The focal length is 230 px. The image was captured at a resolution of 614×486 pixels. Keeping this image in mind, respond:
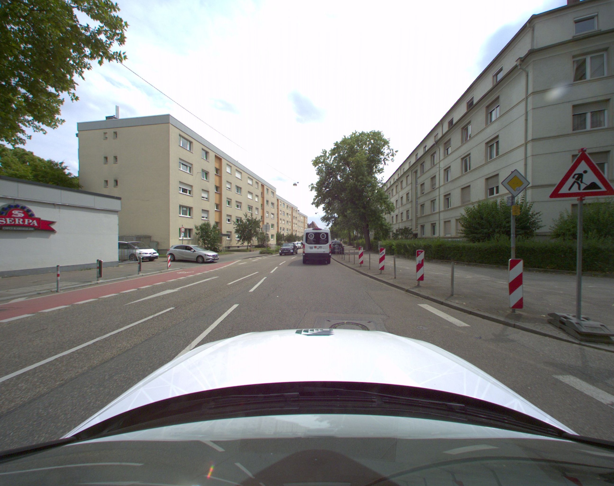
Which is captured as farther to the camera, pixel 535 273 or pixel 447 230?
pixel 447 230

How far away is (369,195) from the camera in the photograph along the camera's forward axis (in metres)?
28.8

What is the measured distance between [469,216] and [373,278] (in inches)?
371

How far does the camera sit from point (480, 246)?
12161 mm

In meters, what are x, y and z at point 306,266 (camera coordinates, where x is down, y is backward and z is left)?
(1.54, -14.27, 0.29)

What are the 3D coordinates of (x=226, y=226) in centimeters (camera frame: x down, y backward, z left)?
(-253, -3778, 1393)

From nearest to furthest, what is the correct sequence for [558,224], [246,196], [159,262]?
[558,224], [159,262], [246,196]

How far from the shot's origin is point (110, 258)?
14.5 metres

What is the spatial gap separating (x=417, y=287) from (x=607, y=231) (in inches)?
359

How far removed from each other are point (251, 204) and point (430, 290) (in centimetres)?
4432

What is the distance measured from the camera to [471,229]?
13.8 meters

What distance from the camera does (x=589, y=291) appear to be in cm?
624

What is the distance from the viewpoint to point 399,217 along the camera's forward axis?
151 feet

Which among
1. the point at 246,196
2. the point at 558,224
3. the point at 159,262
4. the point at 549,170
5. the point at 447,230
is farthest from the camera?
the point at 246,196

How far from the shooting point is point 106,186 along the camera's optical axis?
90.0 feet

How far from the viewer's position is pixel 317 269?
12.8 m

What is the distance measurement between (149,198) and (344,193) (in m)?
24.1

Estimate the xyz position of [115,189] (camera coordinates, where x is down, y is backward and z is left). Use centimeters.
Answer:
(-597, -2697, 2293)

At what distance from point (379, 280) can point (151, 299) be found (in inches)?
299

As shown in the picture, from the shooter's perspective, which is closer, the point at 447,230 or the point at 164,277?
the point at 164,277

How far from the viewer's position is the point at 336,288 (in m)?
7.60

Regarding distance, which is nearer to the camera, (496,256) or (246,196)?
(496,256)

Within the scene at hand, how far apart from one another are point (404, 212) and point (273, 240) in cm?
3319
